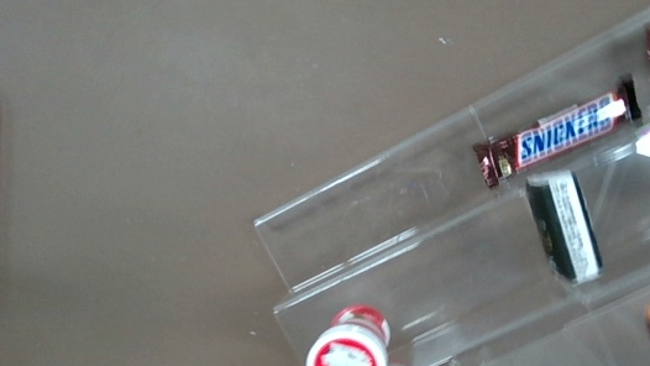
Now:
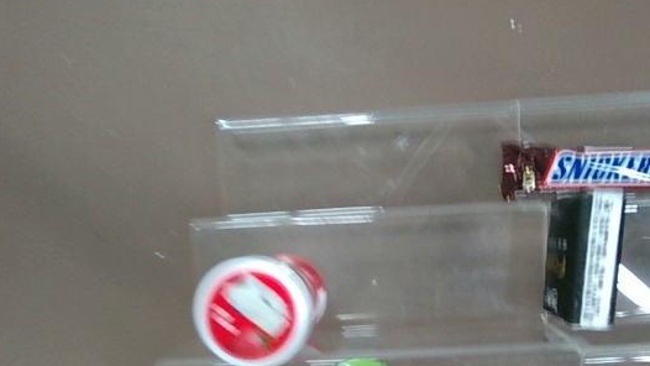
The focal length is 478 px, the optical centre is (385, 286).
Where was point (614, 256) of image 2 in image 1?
[583, 220]
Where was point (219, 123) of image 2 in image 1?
[255, 222]
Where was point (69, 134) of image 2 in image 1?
[154, 274]
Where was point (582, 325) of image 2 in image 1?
[579, 280]
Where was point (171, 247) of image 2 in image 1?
[259, 326]
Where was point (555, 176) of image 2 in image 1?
[524, 156]
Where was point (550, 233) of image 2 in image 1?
[533, 212]
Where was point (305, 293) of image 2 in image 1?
[374, 338]
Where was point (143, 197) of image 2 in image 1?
[224, 297]
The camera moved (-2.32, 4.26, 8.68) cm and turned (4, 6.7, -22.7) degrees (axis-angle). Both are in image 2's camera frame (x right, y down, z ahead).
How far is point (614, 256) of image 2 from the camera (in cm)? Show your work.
Same point in image 1: (583, 220)
Lens distortion: small
Corrected for the turn = (583, 220) rotated by (-4, -6.7, 22.7) degrees = (524, 322)
Disparity in x = 524 - 614 = -90 px
Pixels from centre = 524 - 385 = 139 px
Depth = (focal length * move right - pixels from centre * move ahead) / disparity = (478 * (-2.32) - 139 * 8.68) / (-90) = (-1108.96 - 1206.52) / (-90) = -2315.48 / (-90) = 25.7 cm
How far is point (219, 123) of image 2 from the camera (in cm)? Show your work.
Same point in image 1: (255, 222)
Lens distortion: small
Corrected for the turn = (255, 222) rotated by (-4, -6.7, 22.7) degrees = (226, 196)
Disparity in y = 196 - 123 = 73 px
Pixels from centre = 196 - 286 = -90 px
Depth = (focal length * move down - pixels from centre * move ahead) / disparity = (478 * 4.26 - (-90) * 8.68) / 73 = (2036.28 - (-781.2)) / 73 = 2817.48 / 73 = 38.6 cm
